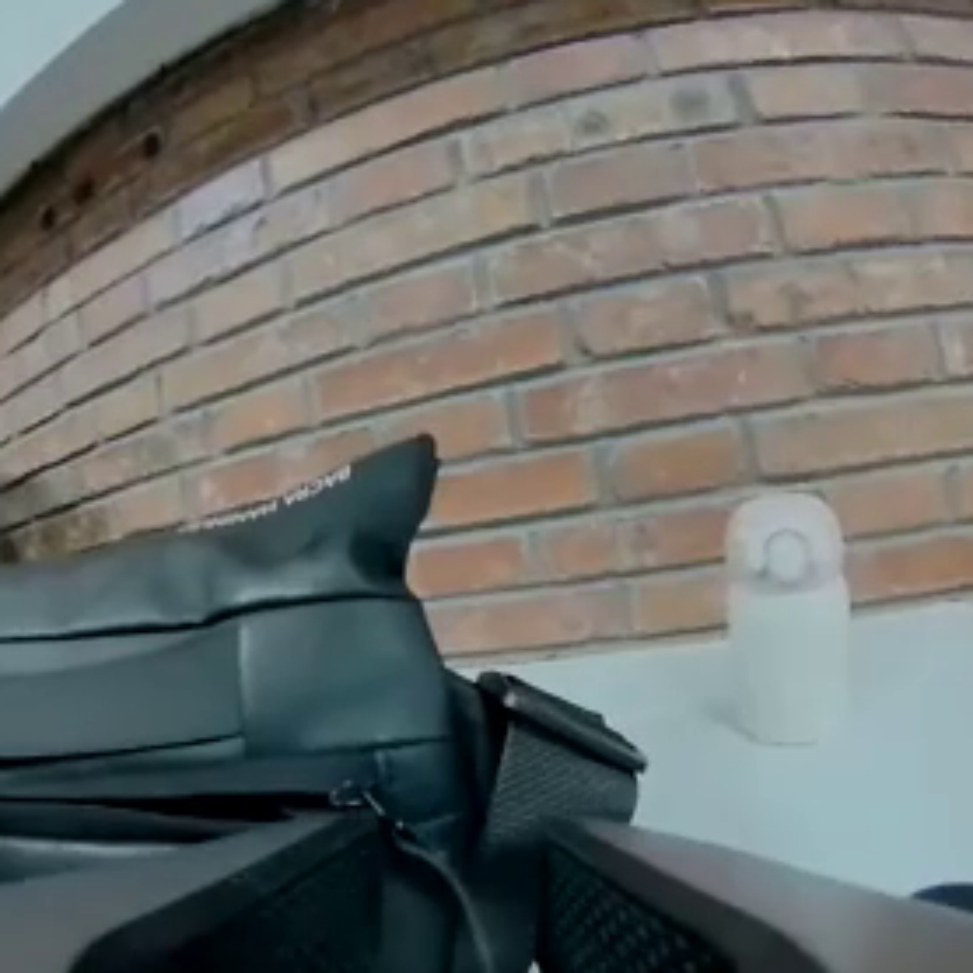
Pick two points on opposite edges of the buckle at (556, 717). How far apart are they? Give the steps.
Physical size ~ 4.7 cm
Edge pixels: (480, 679), (646, 762)
Apparent size = sqrt((646 - 480)**2 + (762 - 679)**2) = 186 px
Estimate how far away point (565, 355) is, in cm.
40.5
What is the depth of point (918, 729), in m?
0.238
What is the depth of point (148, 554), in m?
0.168
